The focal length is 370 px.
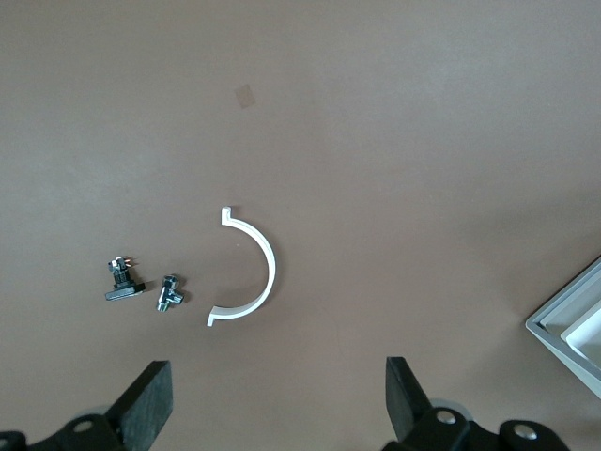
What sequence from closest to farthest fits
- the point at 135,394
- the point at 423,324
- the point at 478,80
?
1. the point at 135,394
2. the point at 478,80
3. the point at 423,324

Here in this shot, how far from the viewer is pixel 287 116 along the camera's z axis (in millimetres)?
534

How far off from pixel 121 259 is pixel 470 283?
0.552m

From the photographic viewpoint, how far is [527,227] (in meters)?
0.550

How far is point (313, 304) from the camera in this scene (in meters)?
0.586

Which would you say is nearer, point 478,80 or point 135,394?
point 135,394

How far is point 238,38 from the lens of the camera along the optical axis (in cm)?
51.7

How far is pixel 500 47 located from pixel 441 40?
0.083m

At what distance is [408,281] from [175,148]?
1.360ft

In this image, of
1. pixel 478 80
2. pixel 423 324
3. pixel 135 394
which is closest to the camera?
pixel 135 394

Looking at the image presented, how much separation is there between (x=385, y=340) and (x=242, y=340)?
9.24 inches

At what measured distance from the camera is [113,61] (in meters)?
0.529

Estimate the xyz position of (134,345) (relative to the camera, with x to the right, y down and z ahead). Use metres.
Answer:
(-0.285, 0.195, 0.611)

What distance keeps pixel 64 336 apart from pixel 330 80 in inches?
23.72

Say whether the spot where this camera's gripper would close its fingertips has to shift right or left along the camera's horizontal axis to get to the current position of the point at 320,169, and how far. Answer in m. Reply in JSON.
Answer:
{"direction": "right", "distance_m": 0.036}

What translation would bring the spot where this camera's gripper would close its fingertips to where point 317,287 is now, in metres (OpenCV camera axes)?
(0.033, 0.029, 0.416)

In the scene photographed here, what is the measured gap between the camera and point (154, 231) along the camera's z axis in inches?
22.59

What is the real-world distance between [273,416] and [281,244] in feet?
1.004

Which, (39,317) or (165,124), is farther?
(39,317)

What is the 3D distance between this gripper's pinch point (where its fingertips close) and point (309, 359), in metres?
0.467

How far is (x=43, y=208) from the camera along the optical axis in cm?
57.3

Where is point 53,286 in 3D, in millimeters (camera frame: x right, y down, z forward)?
(-414, 93, 596)

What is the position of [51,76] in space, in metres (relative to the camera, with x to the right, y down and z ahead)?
(-0.375, -0.227, 0.536)

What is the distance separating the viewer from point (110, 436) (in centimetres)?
9.9

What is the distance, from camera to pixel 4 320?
611mm

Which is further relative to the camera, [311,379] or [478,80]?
[311,379]

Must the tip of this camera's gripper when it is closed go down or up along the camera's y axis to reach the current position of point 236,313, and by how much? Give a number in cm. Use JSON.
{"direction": "down", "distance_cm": 7.1}
